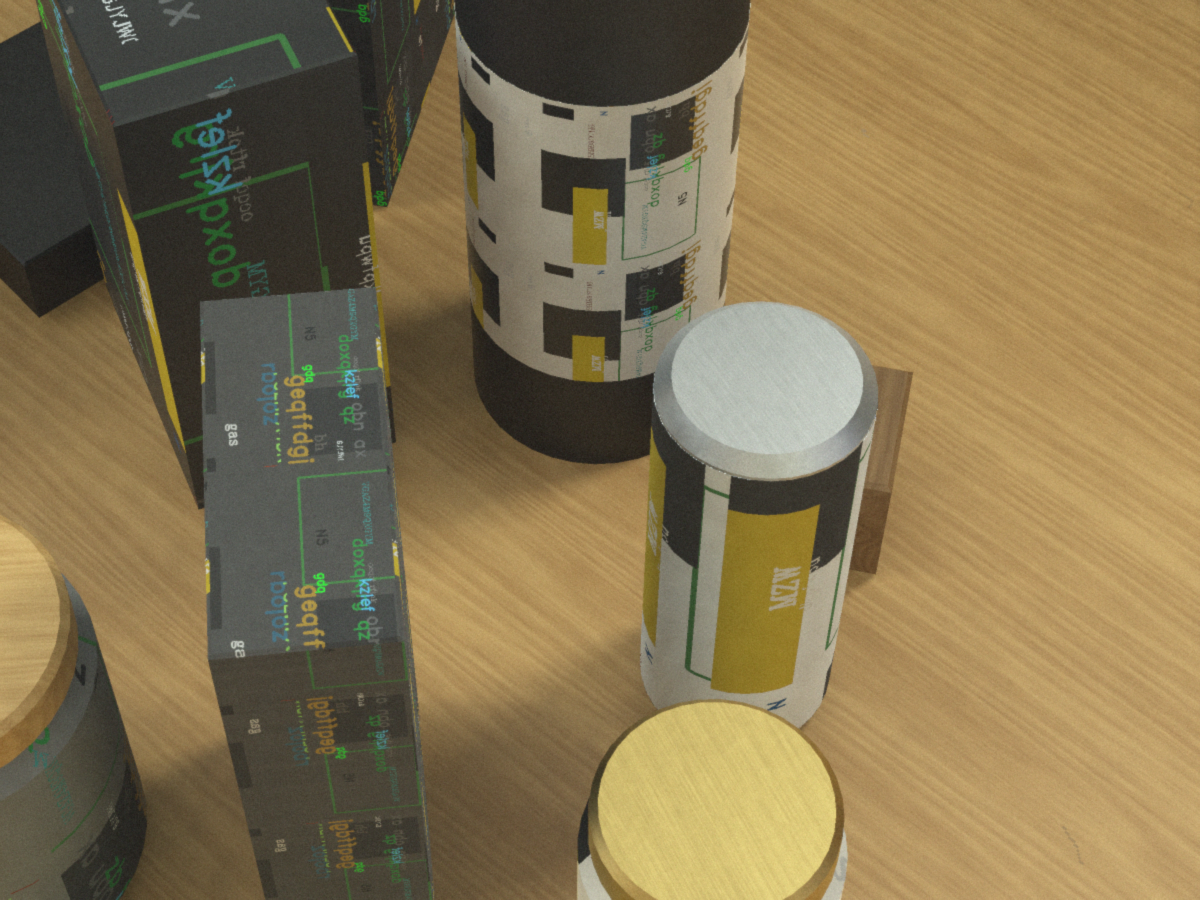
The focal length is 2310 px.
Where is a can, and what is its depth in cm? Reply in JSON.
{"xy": [753, 506], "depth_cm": 53.9}
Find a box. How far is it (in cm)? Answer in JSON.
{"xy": [213, 170], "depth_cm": 57.7}
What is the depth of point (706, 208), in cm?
62.1
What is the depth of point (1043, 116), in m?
0.781
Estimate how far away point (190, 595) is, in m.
0.663
